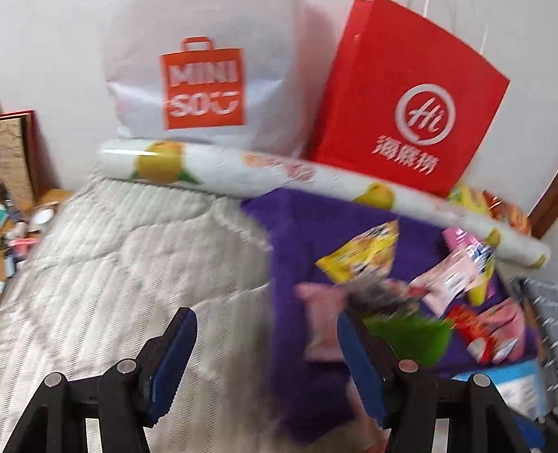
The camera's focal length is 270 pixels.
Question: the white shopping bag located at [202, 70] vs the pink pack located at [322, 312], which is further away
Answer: The white shopping bag.

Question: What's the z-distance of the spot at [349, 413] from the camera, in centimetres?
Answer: 14.9 cm.

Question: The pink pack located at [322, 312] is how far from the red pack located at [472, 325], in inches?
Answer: 7.1 in.

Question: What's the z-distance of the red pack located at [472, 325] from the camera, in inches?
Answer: 8.6 in.

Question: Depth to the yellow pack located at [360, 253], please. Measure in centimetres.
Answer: 24.5 cm.

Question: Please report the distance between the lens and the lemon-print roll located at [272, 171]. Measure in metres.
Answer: 0.282 m.

